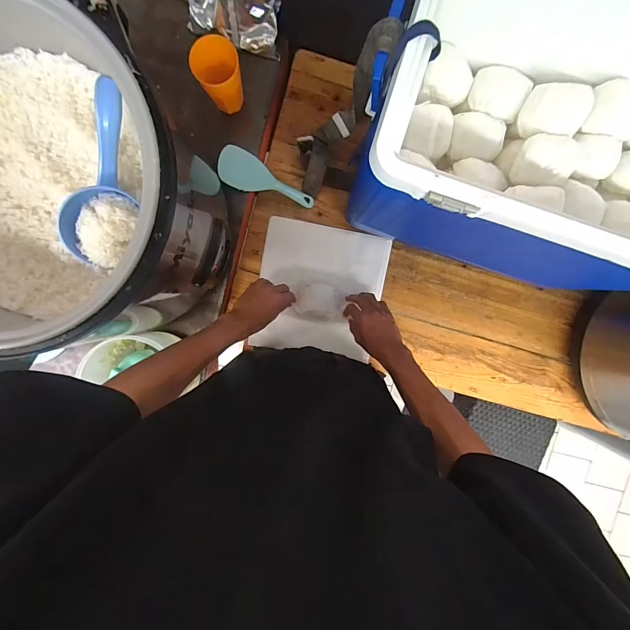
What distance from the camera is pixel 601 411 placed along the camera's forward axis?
2.175 feet

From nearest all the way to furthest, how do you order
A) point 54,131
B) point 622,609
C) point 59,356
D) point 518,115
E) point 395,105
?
1. point 622,609
2. point 395,105
3. point 54,131
4. point 518,115
5. point 59,356

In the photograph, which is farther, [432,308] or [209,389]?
[432,308]

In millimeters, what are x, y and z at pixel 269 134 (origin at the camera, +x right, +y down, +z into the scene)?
(-91, -363, 677)

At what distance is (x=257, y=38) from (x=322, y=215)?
32.1 cm

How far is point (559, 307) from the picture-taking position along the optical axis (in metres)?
0.731

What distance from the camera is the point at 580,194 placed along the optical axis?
48.9 centimetres

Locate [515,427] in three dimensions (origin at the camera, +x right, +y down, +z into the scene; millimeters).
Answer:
(598, 336, 1006)

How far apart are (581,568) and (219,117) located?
0.786 meters

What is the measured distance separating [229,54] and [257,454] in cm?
64.7

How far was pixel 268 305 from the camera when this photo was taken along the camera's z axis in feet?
1.968

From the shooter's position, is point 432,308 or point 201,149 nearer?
point 201,149

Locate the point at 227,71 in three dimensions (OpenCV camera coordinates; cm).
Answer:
(-14.2, -39.3, 54.3)

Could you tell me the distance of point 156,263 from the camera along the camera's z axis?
357 mm

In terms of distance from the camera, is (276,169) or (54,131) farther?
(276,169)

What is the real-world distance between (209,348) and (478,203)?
405 mm

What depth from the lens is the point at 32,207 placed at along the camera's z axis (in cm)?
45.0

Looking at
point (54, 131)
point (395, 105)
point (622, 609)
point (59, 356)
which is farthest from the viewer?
point (59, 356)

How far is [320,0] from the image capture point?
109.3cm

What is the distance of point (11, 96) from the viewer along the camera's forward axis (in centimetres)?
41.2

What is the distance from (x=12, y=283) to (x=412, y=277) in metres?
0.668

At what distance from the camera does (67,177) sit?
44.4cm

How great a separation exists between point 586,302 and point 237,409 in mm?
750
